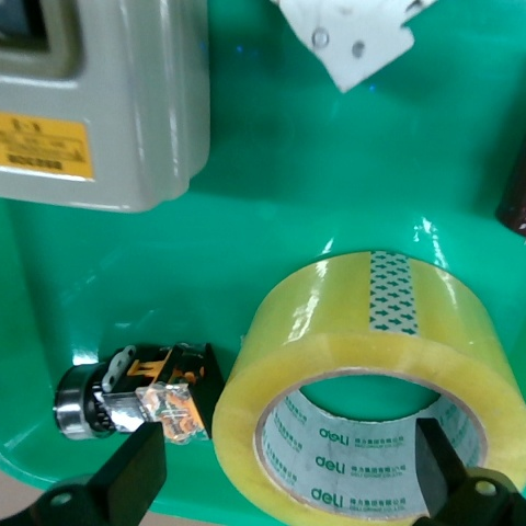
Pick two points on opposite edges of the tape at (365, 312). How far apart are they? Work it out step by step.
Real span ≈ 10.4 cm
Edges: (214, 441), (501, 348)
Span in the image = √((501 - 214)² + (441 - 348)²) = 302 px
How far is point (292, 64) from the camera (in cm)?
13.4
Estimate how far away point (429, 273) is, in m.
0.154
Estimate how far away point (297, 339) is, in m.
0.127
